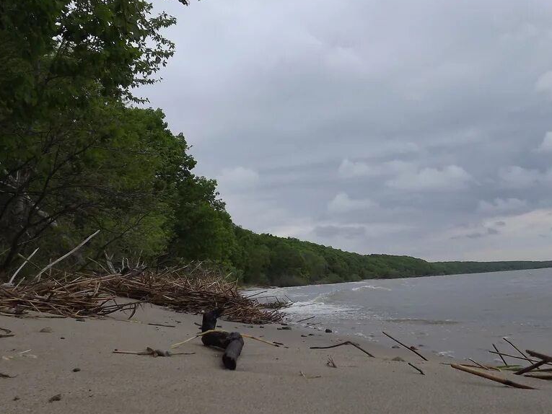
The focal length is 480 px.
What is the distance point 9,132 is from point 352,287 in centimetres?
2538

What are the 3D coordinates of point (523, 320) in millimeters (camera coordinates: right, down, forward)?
(4848, 2223, 8982)

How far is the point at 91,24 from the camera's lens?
5160 mm

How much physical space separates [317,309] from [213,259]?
1561 centimetres

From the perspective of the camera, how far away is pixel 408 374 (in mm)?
2871

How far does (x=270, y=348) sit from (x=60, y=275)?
14.0 ft

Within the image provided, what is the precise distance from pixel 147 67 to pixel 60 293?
18.5 feet

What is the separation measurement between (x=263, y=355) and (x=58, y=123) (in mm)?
5460

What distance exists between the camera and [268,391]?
2.20m

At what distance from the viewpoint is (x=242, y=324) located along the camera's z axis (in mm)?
6660

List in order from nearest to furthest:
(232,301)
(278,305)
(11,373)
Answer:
1. (11,373)
2. (232,301)
3. (278,305)

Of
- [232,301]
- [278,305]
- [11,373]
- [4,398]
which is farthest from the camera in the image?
[278,305]

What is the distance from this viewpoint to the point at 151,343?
341cm

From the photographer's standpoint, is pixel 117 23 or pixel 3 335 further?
pixel 117 23

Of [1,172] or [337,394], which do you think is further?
[1,172]

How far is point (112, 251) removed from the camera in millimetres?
10520

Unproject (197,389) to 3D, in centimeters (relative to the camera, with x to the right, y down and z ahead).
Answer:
(-35, 83, 216)

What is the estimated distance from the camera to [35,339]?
9.80 feet

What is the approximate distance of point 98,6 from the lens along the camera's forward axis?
4.53m

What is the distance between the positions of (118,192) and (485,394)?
23.6 ft

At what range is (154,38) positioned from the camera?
9.47 meters

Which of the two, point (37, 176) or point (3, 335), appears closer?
point (3, 335)

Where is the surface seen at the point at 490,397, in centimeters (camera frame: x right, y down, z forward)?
(104, 93, 221)
